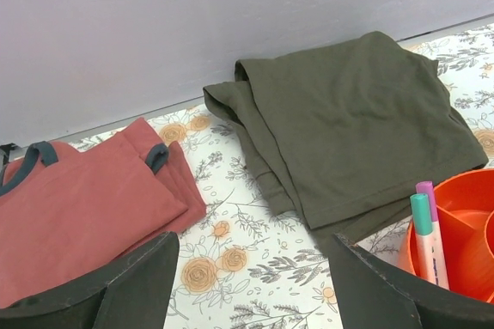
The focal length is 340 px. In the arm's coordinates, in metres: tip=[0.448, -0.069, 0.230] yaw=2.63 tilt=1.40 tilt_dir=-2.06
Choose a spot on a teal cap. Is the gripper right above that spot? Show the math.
Teal cap: pixel (419, 200)
Where the gripper would land: (282, 324)
Gap right in the image ≈ 0.112 m
Gap up in the image ≈ 0.066 m
Image right, in the arm's axes = (cos(yaw), sin(yaw)) = (cos(2.63), sin(2.63)) = (-0.872, 0.490)
Image up, in the arm's axes = (-sin(yaw), cos(yaw)) = (-0.490, -0.872)
Move = gap right × image right + gap up × image up = 0.112 × (-0.872, 0.490) + 0.066 × (-0.490, -0.872) = (-0.130, -0.003) m
New position = tip + move = (0.448, -0.069) + (-0.130, -0.003) = (0.318, -0.072) m
Distance to move = √((-0.130)² + (-0.003)²) = 0.130 m
Lined up (within 0.02 m)? 0.130 ≥ 0.02, so no
